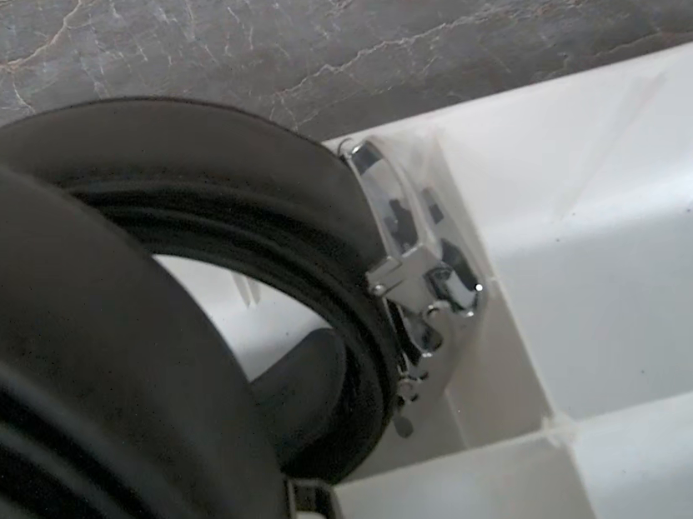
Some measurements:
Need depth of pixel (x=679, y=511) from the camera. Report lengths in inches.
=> 7.4 inches
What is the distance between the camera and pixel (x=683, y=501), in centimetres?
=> 18.9 centimetres
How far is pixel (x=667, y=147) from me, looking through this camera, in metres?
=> 0.215 metres
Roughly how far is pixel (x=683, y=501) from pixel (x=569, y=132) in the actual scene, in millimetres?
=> 113 millimetres
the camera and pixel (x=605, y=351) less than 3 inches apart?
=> No
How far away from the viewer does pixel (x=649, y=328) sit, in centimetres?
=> 21.3 centimetres
